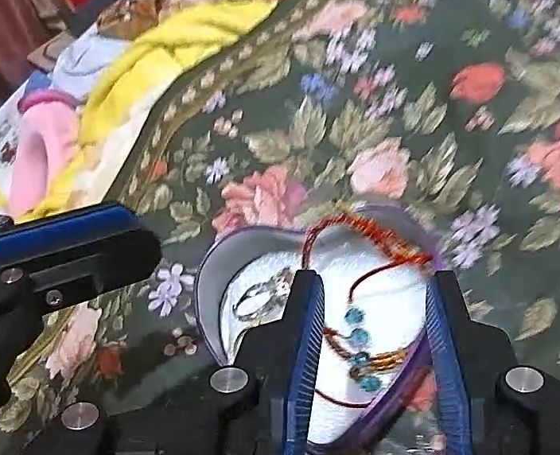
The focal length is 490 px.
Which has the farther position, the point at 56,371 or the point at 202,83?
the point at 202,83

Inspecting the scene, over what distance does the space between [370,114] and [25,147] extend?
0.568 metres

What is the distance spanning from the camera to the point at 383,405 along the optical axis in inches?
6.41

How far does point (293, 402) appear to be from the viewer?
8.1cm

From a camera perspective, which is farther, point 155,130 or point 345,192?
point 155,130

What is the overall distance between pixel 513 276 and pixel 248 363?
14.2 centimetres

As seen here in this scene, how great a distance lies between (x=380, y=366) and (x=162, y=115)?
23.4 cm

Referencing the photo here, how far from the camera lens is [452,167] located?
0.730 feet

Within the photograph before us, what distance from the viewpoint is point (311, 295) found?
0.363 ft

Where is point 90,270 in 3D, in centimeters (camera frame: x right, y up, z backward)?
(-5.4, -1.3, -13.2)

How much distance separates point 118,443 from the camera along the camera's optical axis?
2.90 inches

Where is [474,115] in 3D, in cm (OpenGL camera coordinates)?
(9.6, 5.5, -22.5)

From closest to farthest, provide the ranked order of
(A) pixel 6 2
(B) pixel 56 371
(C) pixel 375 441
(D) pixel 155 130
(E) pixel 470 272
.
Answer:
1. (C) pixel 375 441
2. (E) pixel 470 272
3. (B) pixel 56 371
4. (D) pixel 155 130
5. (A) pixel 6 2

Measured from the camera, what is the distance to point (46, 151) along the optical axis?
23.96 inches

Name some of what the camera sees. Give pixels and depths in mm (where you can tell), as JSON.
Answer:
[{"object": "red cord bracelet", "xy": [390, 240]}, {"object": "silver ring", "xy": [255, 297]}, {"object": "heart-shaped box", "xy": [216, 275], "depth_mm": 212}]

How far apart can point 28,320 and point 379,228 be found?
5.43 inches

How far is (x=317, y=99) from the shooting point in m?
0.280

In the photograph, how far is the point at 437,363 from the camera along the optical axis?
9.4cm
